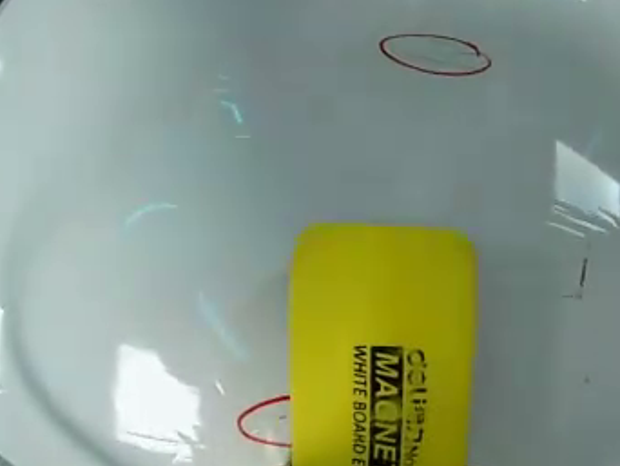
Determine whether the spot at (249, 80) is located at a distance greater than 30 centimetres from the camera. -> no
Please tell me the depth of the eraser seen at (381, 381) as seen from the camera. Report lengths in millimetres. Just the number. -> 81
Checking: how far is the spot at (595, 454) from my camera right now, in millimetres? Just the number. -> 98
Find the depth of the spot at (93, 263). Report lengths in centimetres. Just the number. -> 13.7
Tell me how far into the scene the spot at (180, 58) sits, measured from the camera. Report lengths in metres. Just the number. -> 0.160
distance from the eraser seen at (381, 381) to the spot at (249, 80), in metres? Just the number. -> 0.128
